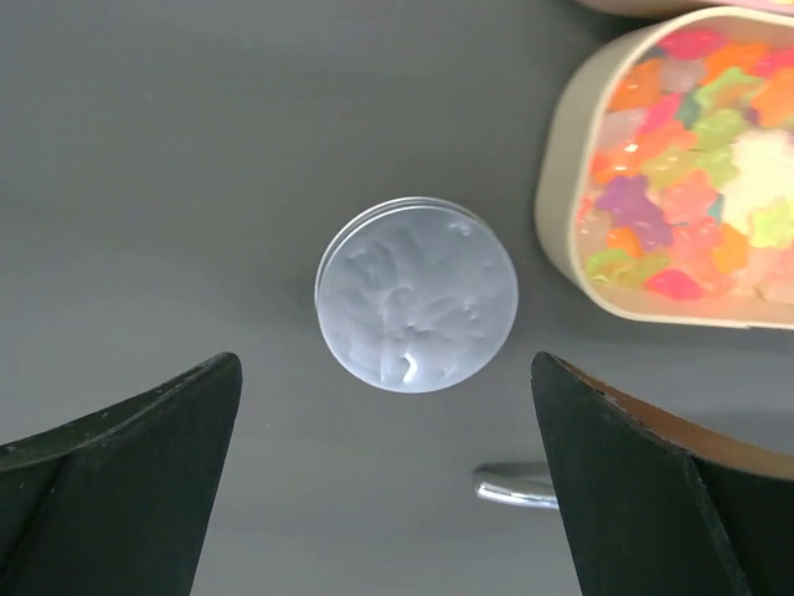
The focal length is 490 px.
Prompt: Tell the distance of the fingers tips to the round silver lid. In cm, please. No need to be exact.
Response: 6 centimeters.

